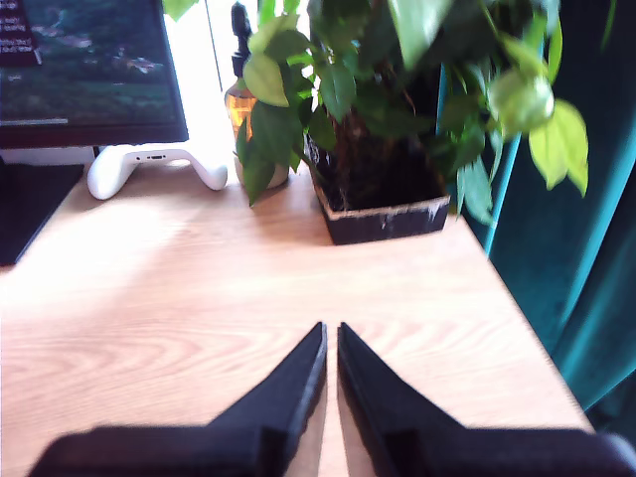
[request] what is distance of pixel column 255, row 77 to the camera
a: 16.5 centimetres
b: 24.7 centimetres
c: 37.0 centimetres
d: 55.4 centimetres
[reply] c: 37.0 centimetres
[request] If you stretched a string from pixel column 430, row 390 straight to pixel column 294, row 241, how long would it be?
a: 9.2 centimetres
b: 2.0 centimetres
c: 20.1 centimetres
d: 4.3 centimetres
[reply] c: 20.1 centimetres
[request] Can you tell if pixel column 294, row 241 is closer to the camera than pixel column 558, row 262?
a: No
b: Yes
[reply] b: Yes
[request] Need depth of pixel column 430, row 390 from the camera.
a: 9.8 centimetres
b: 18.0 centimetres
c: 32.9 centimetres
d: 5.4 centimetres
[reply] c: 32.9 centimetres
